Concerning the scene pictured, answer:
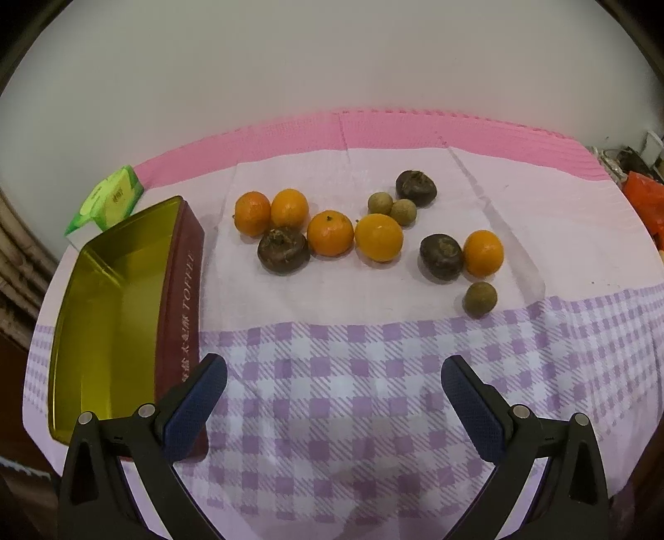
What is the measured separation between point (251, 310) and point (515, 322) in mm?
213

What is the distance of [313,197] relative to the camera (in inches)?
10.29

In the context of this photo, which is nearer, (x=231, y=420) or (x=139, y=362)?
(x=231, y=420)

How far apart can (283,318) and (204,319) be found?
0.071 meters

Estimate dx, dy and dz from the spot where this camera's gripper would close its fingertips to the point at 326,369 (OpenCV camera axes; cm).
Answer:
(-0.4, 2.0, 2.3)

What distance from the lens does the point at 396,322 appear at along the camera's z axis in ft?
0.587

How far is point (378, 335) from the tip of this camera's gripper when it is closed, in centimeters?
5.5

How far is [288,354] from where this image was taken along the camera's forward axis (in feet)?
0.532

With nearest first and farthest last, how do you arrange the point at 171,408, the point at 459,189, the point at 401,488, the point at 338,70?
1. the point at 171,408
2. the point at 401,488
3. the point at 459,189
4. the point at 338,70

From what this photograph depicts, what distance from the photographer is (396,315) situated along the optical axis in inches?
7.15

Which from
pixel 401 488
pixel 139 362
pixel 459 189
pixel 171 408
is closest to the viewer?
pixel 171 408

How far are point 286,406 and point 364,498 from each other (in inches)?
3.01

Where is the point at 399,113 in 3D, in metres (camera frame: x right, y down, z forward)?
(0.118, -0.302, 0.375)

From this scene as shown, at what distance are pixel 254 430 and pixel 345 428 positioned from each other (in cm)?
6.3

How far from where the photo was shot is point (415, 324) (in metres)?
0.176

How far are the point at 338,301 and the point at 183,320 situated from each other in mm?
120

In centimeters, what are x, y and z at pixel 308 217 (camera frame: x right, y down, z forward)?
(-2.4, -6.3, 24.3)

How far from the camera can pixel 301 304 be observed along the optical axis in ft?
0.632

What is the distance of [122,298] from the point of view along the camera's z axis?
0.215m

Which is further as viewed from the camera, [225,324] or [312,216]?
[312,216]

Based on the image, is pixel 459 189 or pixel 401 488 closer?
pixel 401 488

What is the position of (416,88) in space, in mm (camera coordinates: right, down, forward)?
(149, -346, 343)

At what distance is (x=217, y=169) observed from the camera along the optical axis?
324 millimetres

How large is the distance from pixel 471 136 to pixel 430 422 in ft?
1.363

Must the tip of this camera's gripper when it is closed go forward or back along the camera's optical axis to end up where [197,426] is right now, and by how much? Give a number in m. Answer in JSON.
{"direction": "back", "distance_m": 0.061}

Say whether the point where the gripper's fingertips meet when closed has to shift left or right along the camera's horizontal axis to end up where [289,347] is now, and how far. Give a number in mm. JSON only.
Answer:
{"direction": "left", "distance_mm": 29}

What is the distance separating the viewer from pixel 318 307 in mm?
191
